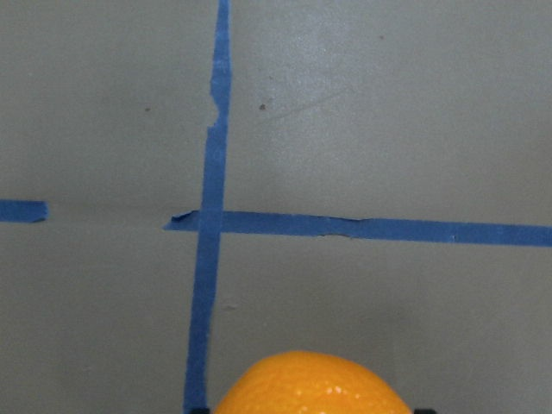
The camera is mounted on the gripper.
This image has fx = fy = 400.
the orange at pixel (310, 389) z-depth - 13.8 centimetres
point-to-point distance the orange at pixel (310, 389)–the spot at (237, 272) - 6.0 centimetres
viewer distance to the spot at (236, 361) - 17.0 centimetres
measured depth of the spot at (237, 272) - 17.8 centimetres
